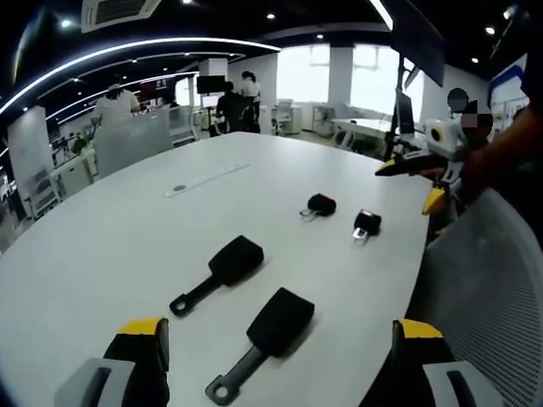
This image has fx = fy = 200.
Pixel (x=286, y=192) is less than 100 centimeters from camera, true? yes
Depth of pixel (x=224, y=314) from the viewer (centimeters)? 22.8 centimeters
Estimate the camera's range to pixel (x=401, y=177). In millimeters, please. 627 millimeters
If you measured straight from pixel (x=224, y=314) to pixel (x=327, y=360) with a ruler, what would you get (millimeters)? 139 millimeters
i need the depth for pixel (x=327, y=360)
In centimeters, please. 17.1 centimeters
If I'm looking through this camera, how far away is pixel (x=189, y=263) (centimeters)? 30.4 centimeters
